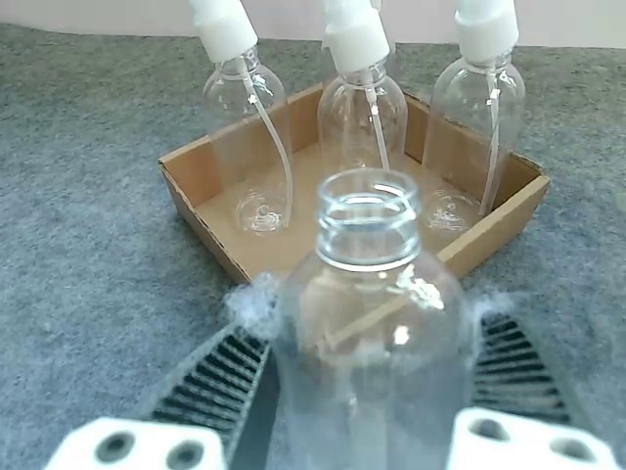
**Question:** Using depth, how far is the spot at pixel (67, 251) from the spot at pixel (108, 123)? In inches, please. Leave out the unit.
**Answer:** 5.4

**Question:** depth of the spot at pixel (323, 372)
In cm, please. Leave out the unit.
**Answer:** 11.1

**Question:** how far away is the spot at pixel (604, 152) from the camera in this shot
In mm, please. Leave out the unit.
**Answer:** 299

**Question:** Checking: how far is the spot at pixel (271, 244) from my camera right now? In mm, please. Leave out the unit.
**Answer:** 265

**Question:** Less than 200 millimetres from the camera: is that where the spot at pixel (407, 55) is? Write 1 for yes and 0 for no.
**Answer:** 0

